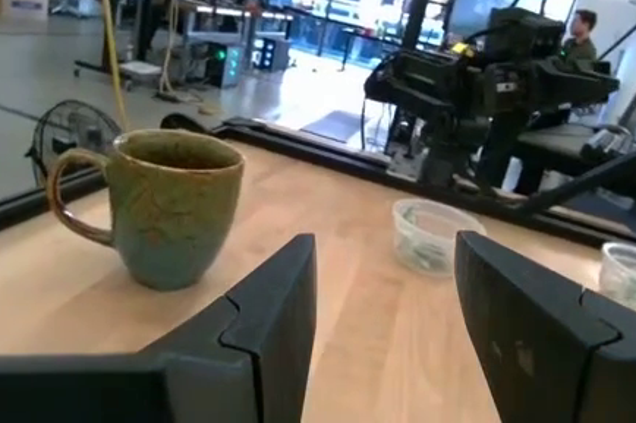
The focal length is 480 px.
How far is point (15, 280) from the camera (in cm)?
36.6
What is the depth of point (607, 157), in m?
1.044
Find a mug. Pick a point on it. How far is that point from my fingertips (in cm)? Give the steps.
Where the fingertips would meet: pixel (383, 247), depth: about 11.0 cm
Mug: pixel (197, 183), depth: about 35.4 cm
Ahead = object depth - fingertip depth = 35.4 - 11.0 = 24.4 cm
Right of the fingertips: about -11.6 cm
Down from the fingertips: about -0.5 cm
Total distance = sqrt(ahead^2 + right^2 + down^2) = sqrt(24.4^2 + (-11.6)^2 + (-0.5)^2) = 27.0 cm
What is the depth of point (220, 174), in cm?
36.3
